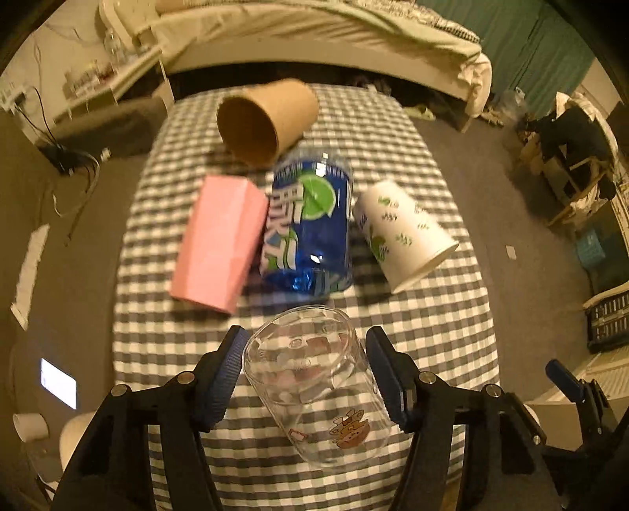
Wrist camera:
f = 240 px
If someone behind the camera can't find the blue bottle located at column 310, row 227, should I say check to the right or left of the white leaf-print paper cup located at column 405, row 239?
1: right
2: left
2
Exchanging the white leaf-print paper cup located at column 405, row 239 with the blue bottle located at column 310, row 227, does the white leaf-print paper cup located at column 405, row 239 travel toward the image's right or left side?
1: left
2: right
1
